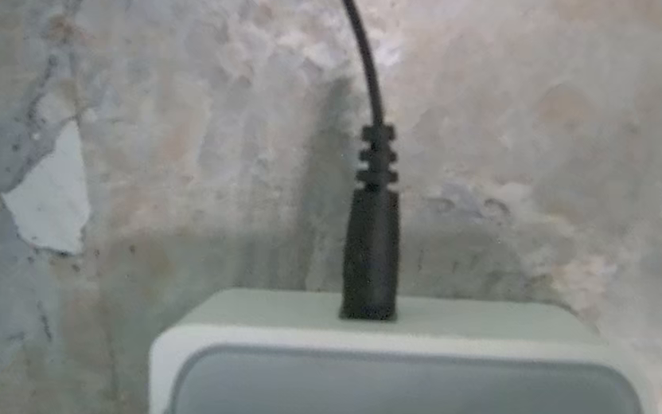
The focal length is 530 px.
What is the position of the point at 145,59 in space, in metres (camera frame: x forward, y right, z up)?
(0.094, -0.031, 0.023)

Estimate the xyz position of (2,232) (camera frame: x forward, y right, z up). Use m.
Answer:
(0.098, -0.057, -0.004)

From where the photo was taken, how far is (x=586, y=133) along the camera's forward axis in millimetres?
88

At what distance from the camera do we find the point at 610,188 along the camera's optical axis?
8.8 centimetres

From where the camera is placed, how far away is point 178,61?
0.306ft

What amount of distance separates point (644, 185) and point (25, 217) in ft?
0.351

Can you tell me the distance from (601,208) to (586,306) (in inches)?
0.64

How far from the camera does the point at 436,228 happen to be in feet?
0.299

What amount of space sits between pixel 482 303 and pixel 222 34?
0.061 metres

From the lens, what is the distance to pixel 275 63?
92 millimetres

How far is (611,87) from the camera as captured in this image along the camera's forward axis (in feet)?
0.285

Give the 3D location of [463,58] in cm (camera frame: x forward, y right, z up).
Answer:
(8.9, 2.3, 2.3)

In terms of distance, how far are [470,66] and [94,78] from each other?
0.064 metres

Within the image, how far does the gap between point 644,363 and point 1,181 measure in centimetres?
11.6

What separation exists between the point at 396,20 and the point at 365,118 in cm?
1.6

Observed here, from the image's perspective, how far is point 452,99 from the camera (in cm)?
8.9

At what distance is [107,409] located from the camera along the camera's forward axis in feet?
0.324

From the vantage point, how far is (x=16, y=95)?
3.79 inches
